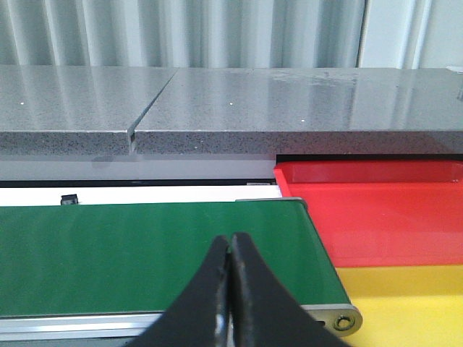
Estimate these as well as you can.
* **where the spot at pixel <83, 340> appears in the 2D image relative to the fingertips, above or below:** below
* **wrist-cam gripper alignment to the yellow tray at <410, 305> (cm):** right by 16.8, down by 17.4
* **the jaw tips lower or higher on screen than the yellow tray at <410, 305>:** higher
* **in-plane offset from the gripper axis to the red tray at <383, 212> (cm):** right by 20.6, down by 16.3
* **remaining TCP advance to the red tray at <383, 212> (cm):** 34.2
